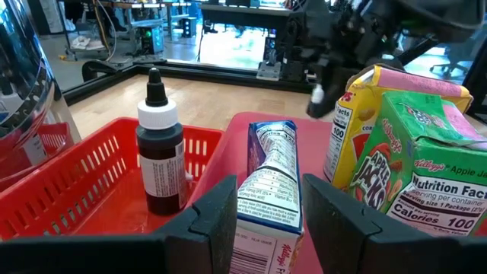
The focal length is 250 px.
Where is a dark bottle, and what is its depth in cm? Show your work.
Location: (160, 129)
Endpoints: (138, 143), (183, 139)
Span in the image = √((183 − 138)² + (143 − 139)²) = 45 px
Physical span ≈ 3.2 cm
Distance = focal length × physical span ÷ span in the image = 250 × 3.2 ÷ 45 = 17.8 cm
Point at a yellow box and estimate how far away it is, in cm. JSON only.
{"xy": [379, 78], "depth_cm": 16.6}
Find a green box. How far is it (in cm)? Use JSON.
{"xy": [420, 178], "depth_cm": 10.4}
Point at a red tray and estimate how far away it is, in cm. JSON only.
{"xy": [229, 163], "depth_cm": 22.2}
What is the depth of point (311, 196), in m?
0.093
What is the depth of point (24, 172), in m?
0.164
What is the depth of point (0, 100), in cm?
14.7
